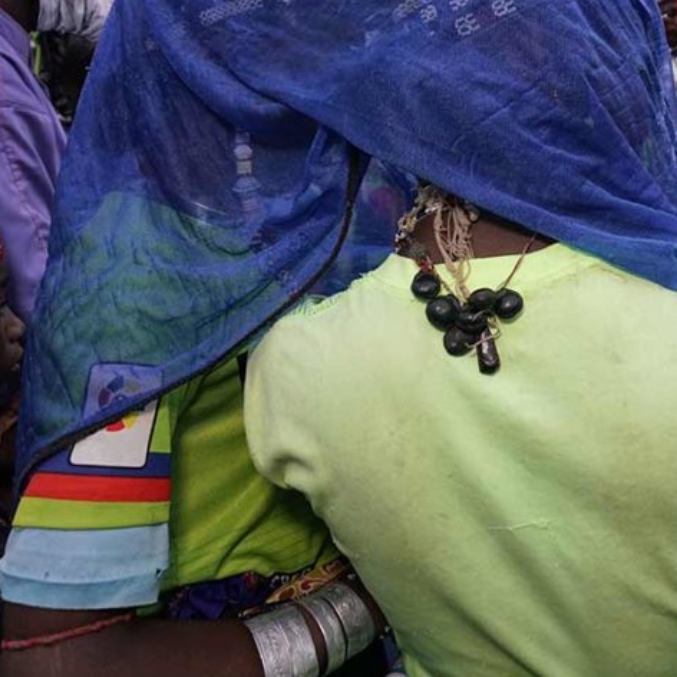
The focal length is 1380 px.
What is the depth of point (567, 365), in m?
1.068
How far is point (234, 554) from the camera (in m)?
1.230
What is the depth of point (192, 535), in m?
1.195
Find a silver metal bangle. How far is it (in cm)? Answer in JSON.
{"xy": [273, 657], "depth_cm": 120.9}
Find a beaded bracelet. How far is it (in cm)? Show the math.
Position in the image: (66, 633)
Edges: (0, 650), (135, 616)
Size in the image = √((135 - 0)² + (650 - 616)²) = 139 px
Real size ≈ 11.0 cm
Distance from the camera = focal length × real size / size in the image = 1380 × 11.0 / 139 = 109.2 cm
